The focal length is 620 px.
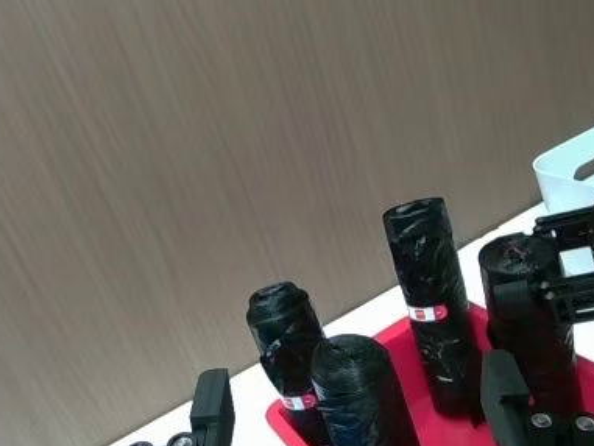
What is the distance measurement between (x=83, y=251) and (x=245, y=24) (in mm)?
242

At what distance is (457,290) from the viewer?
441mm

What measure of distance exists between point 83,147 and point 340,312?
308 mm

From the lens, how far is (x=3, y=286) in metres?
0.52

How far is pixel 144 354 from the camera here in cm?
58.0

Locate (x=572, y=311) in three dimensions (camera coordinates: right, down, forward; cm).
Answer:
(14.0, 4.4, 30.6)

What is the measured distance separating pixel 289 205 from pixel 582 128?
0.40 metres

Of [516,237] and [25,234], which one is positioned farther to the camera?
[25,234]

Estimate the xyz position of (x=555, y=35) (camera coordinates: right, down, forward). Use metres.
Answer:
(0.300, -0.217, 0.681)

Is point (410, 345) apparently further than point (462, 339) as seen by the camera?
Yes

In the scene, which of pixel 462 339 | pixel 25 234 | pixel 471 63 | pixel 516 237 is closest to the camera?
pixel 516 237

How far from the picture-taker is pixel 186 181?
554 mm

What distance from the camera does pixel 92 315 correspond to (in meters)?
0.55

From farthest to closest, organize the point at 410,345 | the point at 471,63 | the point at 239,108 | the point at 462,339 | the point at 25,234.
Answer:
the point at 471,63 > the point at 239,108 > the point at 25,234 > the point at 410,345 > the point at 462,339

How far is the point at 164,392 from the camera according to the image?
0.60m

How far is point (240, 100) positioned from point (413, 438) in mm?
339

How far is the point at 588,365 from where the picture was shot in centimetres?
38.0

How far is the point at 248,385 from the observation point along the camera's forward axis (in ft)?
1.98

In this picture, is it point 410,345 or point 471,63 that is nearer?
point 410,345

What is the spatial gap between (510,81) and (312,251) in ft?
0.97

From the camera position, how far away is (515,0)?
64.7 cm

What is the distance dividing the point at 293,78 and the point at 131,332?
0.902ft

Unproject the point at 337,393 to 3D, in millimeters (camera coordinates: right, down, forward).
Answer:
(20, 80, 296)
